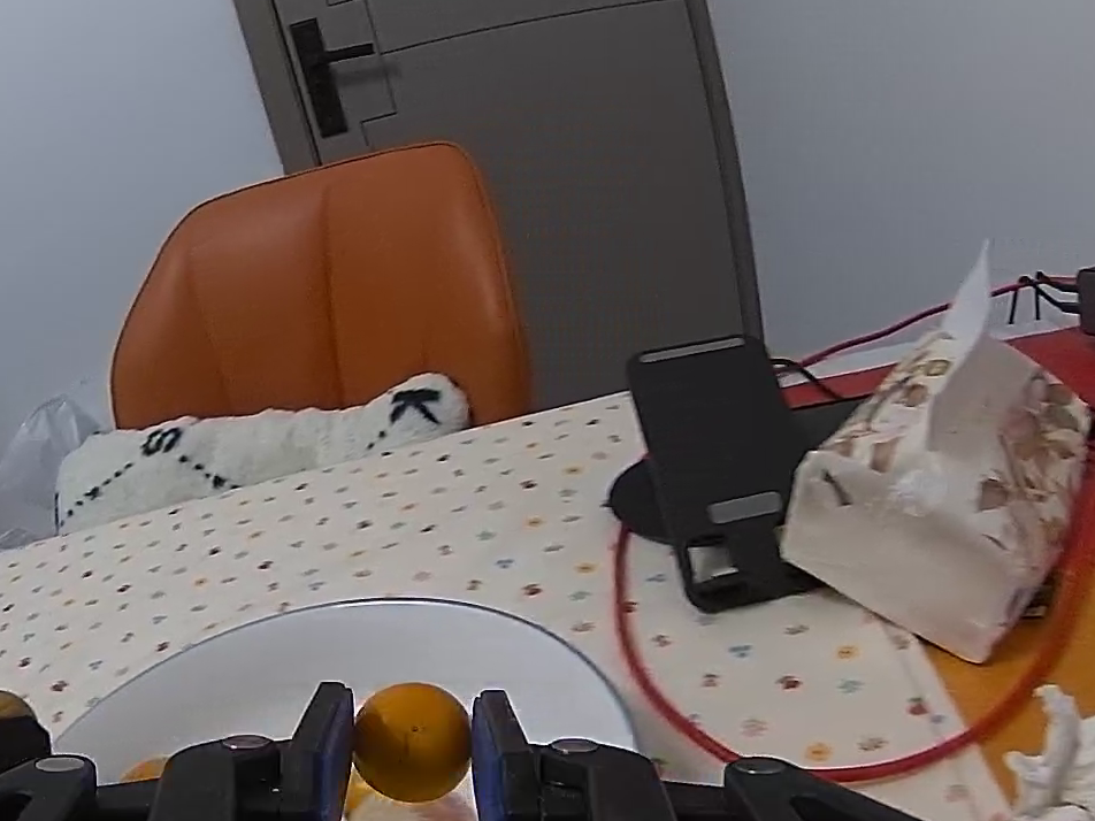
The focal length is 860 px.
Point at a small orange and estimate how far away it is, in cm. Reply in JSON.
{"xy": [408, 729], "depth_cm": 13.2}
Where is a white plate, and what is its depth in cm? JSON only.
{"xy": [250, 677], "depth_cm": 31.0}
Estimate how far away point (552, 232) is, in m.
1.651
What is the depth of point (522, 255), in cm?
167.2
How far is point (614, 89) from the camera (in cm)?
151.6
